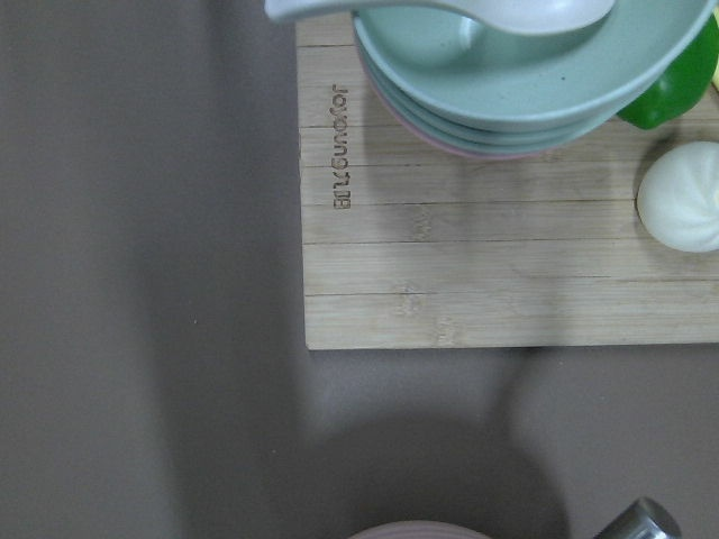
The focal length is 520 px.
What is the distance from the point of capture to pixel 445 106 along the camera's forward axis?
0.193m

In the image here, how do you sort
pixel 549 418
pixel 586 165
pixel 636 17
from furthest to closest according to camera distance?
pixel 549 418 → pixel 586 165 → pixel 636 17

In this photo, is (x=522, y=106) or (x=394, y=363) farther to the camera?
(x=394, y=363)

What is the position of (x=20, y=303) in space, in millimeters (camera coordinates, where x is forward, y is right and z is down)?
(328, -215, 23)

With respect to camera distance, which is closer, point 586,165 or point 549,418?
point 586,165

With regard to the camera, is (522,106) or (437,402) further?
(437,402)

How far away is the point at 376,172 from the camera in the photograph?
12.05 inches

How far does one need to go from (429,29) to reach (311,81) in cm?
8.2

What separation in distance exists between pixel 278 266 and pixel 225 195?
0.177 ft

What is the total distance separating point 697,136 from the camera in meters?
0.301

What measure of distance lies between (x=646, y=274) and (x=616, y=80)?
0.156 metres

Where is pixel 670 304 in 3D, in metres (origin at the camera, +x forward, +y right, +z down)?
(0.311, 0.186, 0.022)

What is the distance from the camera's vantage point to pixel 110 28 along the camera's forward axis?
31.2cm

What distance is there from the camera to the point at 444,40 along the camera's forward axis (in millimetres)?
249

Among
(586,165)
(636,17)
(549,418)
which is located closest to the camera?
(636,17)

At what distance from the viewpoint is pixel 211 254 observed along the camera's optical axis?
0.322 m

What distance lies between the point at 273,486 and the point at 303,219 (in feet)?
0.568

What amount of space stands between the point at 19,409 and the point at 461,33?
0.348m

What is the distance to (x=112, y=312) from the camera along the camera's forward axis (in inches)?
12.87

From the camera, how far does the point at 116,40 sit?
12.29 inches

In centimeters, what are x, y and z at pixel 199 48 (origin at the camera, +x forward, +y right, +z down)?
(31.1, -9.7, -13.1)

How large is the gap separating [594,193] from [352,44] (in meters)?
0.166

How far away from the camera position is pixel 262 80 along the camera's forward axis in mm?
312
